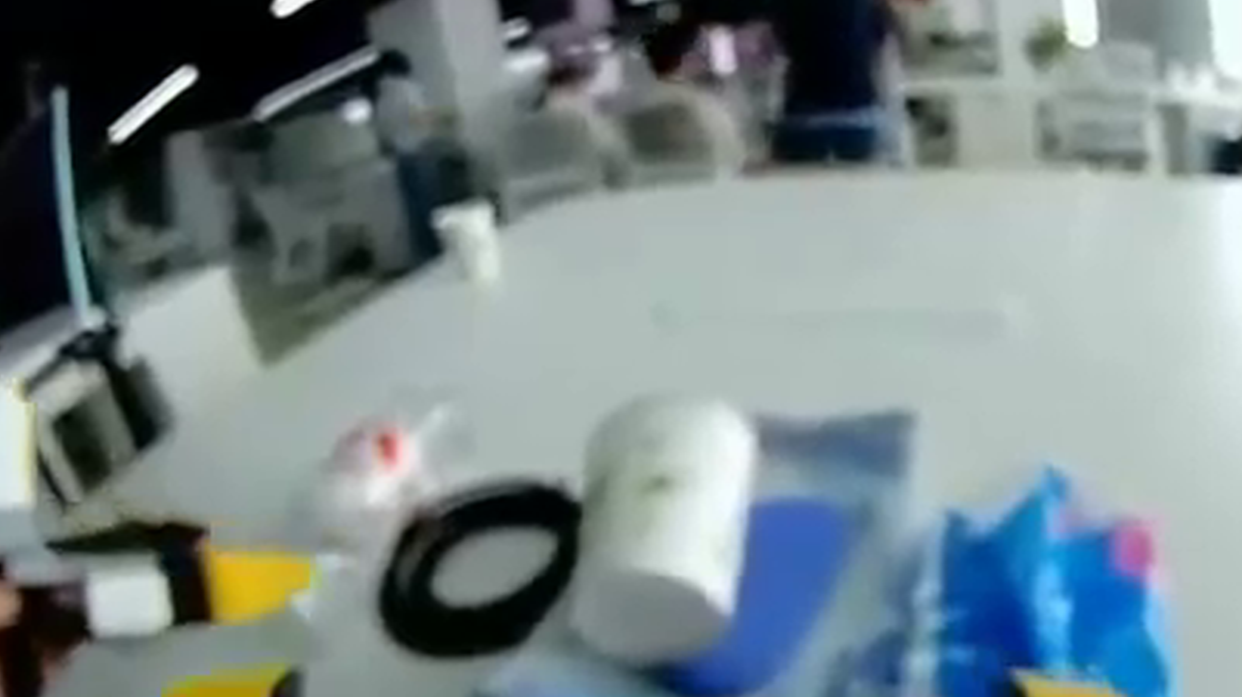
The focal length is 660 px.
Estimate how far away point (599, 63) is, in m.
3.262
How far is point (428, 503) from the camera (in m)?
0.367
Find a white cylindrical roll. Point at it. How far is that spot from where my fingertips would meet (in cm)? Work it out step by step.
Where the fingertips would meet: pixel (690, 658), depth: about 12.8 cm
White cylindrical roll: pixel (673, 463), depth: about 22.7 cm
Ahead = object depth - fingertip depth = 22.7 - 12.8 = 9.9 cm
Right of the fingertips: about 0.2 cm
Down from the fingertips: about -3.0 cm
Distance = sqrt(ahead^2 + right^2 + down^2) = sqrt(9.9^2 + 0.2^2 + (-3.0)^2) = 10.3 cm
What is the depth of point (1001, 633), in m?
0.195
